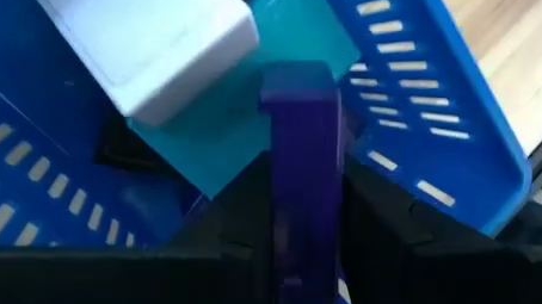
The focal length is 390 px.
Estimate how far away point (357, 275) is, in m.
0.079
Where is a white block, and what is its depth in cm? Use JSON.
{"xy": [128, 10], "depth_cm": 8.0}
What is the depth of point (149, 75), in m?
0.076
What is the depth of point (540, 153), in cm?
20.2
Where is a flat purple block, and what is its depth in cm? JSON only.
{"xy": [300, 136], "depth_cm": 7.3}
